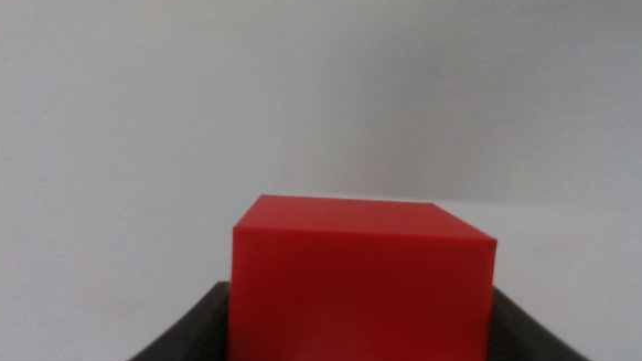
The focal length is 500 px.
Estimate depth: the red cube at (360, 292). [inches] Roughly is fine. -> 4
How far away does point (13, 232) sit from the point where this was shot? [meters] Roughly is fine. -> 0.19
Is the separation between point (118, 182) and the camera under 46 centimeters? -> yes
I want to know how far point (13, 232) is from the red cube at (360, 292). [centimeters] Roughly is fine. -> 16
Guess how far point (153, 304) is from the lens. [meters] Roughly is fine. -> 0.19
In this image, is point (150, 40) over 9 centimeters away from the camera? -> yes
